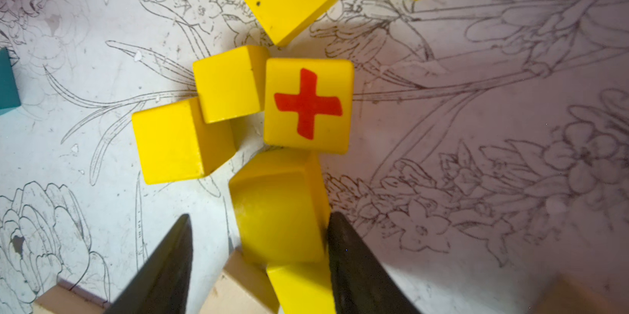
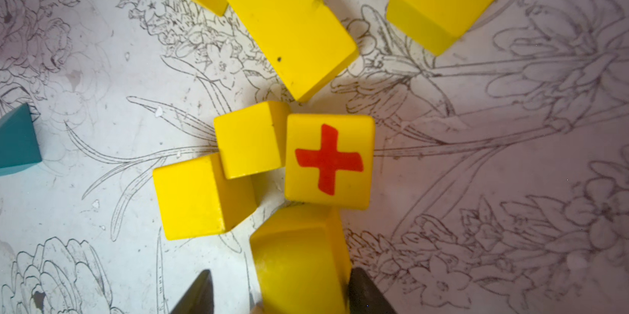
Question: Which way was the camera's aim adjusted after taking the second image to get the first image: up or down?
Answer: down

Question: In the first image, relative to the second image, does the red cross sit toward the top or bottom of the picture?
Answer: top

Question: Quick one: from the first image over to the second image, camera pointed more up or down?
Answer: up

